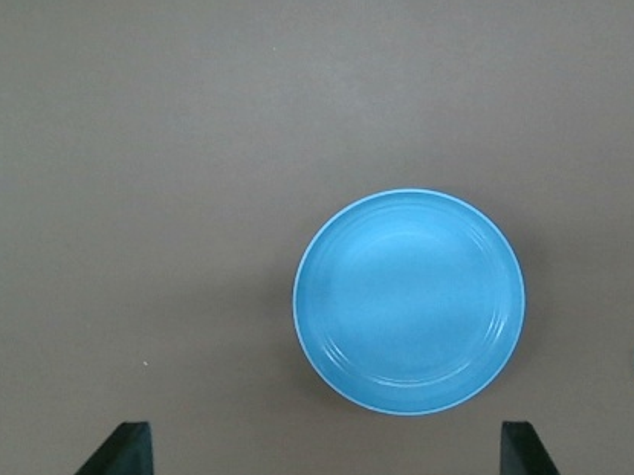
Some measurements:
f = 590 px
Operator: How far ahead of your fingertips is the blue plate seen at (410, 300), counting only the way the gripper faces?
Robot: Moving straight along its axis, the tool tip reaches the level of the blue plate seen at (410, 300) after 354 mm.
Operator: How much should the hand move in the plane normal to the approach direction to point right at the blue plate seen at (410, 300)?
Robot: Aligning the claw with the blue plate seen at (410, 300) in the gripper frame takes 49 mm to the right and 47 mm down.
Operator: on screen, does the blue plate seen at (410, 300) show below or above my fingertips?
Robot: The blue plate seen at (410, 300) appears above the fingertips in the photo.
